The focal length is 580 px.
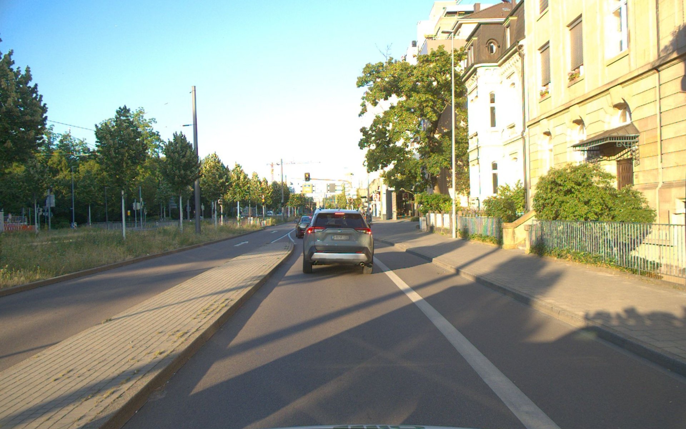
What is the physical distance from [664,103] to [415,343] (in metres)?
14.1

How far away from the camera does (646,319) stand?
314 inches

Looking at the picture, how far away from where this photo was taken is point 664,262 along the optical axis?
680 inches

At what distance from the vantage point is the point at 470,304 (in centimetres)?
1009

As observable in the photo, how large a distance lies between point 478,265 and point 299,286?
601cm

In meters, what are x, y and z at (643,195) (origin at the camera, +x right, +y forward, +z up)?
(8.36, 16.37, 0.41)

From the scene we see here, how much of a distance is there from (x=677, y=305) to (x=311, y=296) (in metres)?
6.10

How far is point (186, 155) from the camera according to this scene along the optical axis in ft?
116

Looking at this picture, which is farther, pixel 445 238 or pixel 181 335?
pixel 445 238

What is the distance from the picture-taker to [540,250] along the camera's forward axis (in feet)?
57.9

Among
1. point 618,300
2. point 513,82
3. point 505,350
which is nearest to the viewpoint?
point 505,350

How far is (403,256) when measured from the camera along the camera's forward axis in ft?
72.2

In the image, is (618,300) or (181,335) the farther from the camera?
(618,300)

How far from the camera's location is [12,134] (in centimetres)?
1575

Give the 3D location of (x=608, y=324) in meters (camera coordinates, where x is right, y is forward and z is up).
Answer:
(3.46, 7.70, -1.44)

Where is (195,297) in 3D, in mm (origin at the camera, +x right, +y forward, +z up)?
(-2711, 10233, -1470)

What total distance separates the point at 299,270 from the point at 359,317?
7585 mm

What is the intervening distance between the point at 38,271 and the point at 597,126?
63.2 feet

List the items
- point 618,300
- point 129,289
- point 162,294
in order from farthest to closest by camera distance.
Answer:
point 129,289 → point 162,294 → point 618,300

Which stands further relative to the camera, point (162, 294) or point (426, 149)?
point (426, 149)

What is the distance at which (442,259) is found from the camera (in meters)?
19.2

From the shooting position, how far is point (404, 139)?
132ft

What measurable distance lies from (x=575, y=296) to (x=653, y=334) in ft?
10.3
